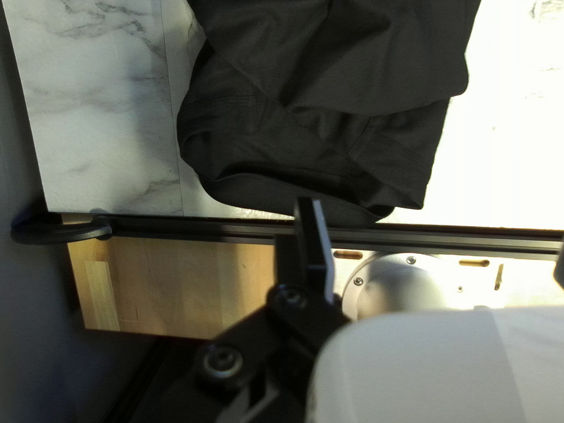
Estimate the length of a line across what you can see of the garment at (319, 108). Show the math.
Actual span ≈ 21.5 cm
Edge pixels: (180, 108), (446, 108)
Span in the image = 446 − 180 = 266 px
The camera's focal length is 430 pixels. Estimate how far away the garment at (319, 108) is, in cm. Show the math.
Distance = focal length × actual span / span in the image = 430 × 21.5 / 266 = 34.8 cm
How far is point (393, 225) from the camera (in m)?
0.42
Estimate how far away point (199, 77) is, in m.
0.35
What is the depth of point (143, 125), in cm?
42.6
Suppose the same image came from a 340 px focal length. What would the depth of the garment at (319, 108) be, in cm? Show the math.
Distance = focal length × actual span / span in the image = 340 × 21.5 / 266 = 27.5 cm
